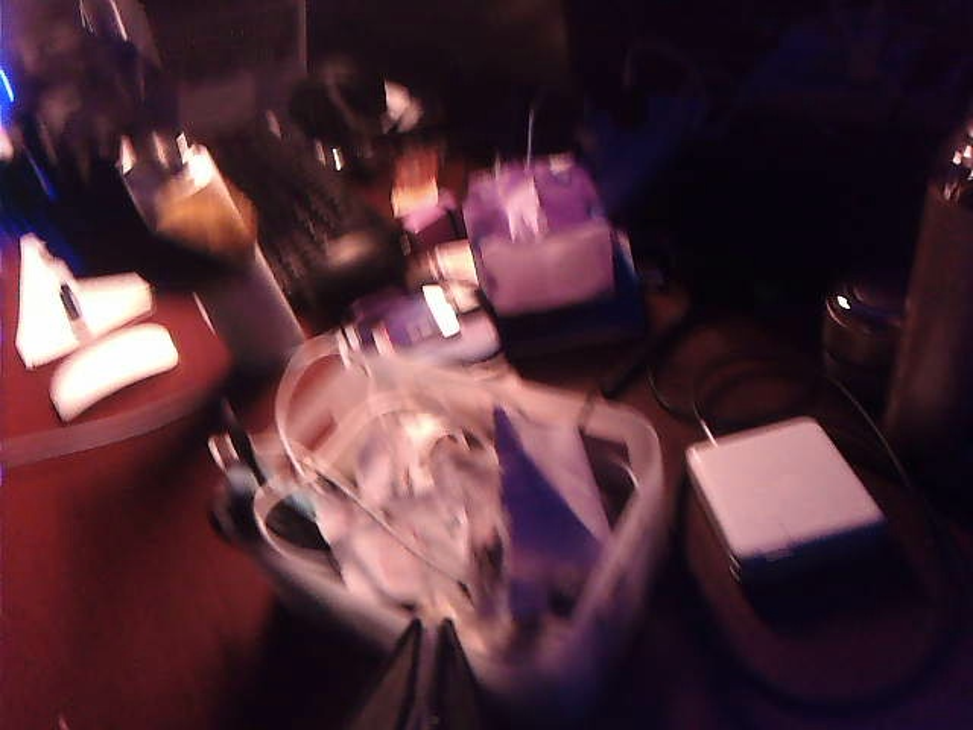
| jaw tip to the white adapter located at (783, 502) distance | 12.8 inches |
| Euclidean distance to the translucent box located at (456, 502) from fingertips | 10.6 inches |
